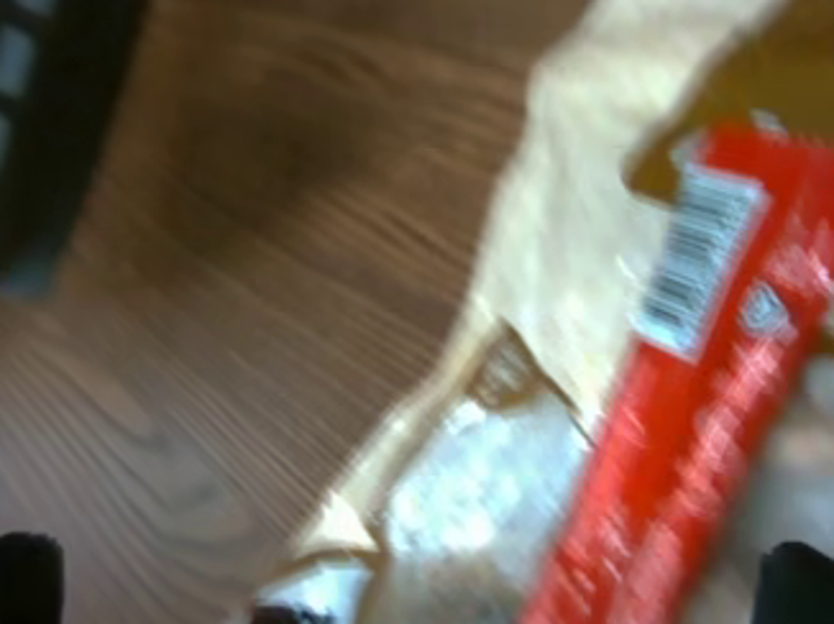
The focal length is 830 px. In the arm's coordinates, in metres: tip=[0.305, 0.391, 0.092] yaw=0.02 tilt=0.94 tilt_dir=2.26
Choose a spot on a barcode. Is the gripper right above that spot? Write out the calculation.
Barcode: pixel (722, 200)
Where the gripper would land: (652, 557)
Gap right in the image ≈ 0.017 m
Gap up in the image ≈ 0.062 m
Image right, in the arm's axes = (cos(yaw), sin(yaw)) = (cos(0.02), sin(0.02)) = (1.000, 0.020)
Image up, in the arm's axes = (-sin(yaw), cos(yaw)) = (-0.020, 1.000)
Move = gap right × image right + gap up × image up = 0.017 × (1.000, 0.020) + 0.062 × (-0.020, 1.000) = (0.016, 0.062) m
Goal = tip + move = (0.305, 0.391) + (0.016, 0.062) = (0.321, 0.453) m
Length of the move = √(0.016² + 0.062²) = 0.064 m
Lined up (within 0.02 m)? 0.064 ≥ 0.02, so no
